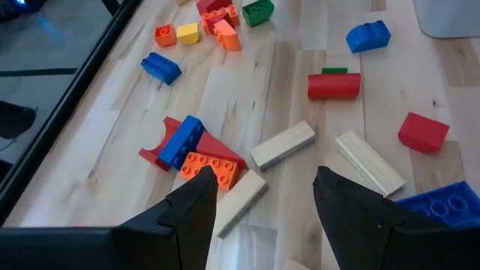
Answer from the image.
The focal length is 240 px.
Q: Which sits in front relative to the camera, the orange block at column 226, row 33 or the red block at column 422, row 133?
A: red block
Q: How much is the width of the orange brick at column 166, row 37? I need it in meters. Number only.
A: 0.037
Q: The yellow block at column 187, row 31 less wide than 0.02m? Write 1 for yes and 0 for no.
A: 0
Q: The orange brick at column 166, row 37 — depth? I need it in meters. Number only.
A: 0.428
